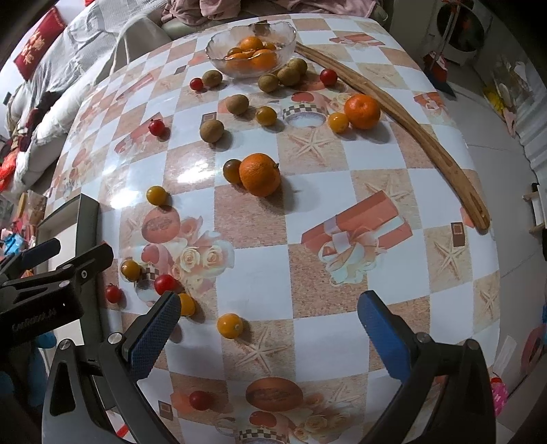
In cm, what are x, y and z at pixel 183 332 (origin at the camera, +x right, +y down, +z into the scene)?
(-8.2, 9.6, 17.7)

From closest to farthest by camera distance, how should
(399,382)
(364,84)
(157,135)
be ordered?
(399,382)
(364,84)
(157,135)

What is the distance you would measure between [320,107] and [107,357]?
271mm

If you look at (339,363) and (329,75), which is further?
(329,75)

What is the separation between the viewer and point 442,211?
0.526 feet

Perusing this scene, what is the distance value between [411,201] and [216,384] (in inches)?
10.22

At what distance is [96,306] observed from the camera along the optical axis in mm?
195

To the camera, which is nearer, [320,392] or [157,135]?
[320,392]

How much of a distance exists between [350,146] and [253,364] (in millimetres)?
229

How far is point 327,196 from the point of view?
18.2 cm

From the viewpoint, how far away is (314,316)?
6.45 inches

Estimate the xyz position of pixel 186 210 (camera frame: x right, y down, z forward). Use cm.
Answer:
(-8.3, -2.3, 20.1)

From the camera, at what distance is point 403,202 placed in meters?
0.170

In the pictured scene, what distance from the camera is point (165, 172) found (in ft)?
0.705

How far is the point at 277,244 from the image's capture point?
0.180 metres

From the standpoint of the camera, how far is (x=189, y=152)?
21.5 cm

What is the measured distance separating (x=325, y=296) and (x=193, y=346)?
5.21 inches

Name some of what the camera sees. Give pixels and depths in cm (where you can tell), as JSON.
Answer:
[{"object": "yellow tomato", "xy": [230, 325], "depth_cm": 15.7}, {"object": "mandarin", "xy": [259, 174], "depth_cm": 16.1}, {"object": "glass bowl", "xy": [251, 51]}, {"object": "long curved wooden stick", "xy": [403, 116], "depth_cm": 17.4}]
